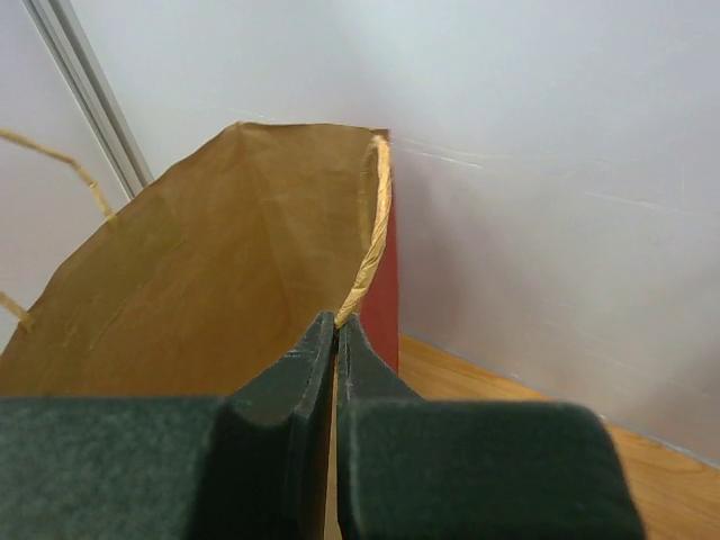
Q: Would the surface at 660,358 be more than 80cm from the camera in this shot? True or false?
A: False.
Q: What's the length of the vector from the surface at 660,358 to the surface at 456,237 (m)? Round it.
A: It's about 0.18m.
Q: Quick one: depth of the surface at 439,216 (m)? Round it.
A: Around 0.36m.
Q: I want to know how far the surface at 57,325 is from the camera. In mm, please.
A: The surface at 57,325 sits about 213mm away.
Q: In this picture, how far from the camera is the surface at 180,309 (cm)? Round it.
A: Somewhere near 30cm.
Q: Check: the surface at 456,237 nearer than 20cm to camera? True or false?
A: False.
